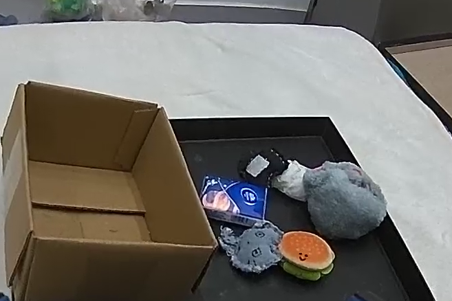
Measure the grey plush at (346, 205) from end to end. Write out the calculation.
Physical span ≈ 8.3 cm
Edge pixels: (337, 163), (354, 238)
Span in pixels = √((354 − 337)² + (238 − 163)²) = 77 px
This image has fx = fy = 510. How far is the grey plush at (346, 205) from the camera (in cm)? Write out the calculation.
Distance from the camera = focal length × physical span / span in pixels = 510 × 8.3 / 77 = 55.0 cm
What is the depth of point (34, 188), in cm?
48.7
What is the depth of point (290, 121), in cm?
65.8
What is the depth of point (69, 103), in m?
0.488
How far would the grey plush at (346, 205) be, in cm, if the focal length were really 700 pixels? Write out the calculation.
Distance from the camera = focal length × physical span / span in pixels = 700 × 8.3 / 77 = 75.5 cm
